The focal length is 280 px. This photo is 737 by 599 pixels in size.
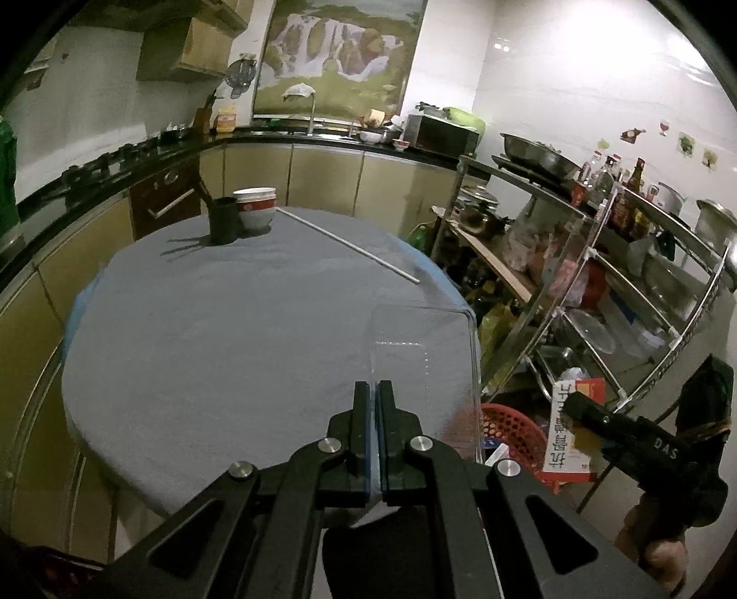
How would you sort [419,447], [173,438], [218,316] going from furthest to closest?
[218,316] → [173,438] → [419,447]

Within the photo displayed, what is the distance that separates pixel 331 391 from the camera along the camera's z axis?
358 mm

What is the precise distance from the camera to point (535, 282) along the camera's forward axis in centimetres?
80.7

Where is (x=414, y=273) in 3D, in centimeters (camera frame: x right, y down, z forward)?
(10.5, -9.9, 63.4)

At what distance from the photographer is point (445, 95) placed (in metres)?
1.646

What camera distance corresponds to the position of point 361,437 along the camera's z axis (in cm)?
7.6

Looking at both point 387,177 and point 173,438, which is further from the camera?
point 387,177

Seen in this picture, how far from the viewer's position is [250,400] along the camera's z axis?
0.320 meters

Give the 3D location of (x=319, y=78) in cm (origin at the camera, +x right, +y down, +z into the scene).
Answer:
(-35.4, -174.2, 149.9)

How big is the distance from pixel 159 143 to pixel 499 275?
1.997m

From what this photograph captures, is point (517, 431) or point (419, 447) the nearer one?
point (419, 447)

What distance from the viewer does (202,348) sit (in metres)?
0.361

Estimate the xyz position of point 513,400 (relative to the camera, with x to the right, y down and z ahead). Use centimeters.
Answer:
(56.2, 32.3, 95.6)

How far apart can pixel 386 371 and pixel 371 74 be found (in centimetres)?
230.9

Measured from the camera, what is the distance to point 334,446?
0.072 meters

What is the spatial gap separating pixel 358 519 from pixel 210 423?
0.203m

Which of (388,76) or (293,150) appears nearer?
(293,150)

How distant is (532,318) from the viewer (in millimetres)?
680

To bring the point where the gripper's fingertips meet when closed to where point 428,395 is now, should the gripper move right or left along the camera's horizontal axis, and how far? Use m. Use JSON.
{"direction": "right", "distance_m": 0.030}

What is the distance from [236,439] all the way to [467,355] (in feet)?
0.880

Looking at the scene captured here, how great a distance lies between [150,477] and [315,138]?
167.5cm

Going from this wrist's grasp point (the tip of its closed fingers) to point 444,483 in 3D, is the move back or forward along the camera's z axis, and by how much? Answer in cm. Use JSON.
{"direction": "back", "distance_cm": 7.1}

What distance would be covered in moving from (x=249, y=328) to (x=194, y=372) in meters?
0.116

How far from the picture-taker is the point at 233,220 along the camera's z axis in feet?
1.974

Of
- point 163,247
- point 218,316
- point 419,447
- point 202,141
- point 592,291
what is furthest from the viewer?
point 202,141

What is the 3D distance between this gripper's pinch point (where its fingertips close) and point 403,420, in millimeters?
43

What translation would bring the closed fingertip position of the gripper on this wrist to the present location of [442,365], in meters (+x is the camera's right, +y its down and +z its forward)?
(0.038, -0.010, 0.009)
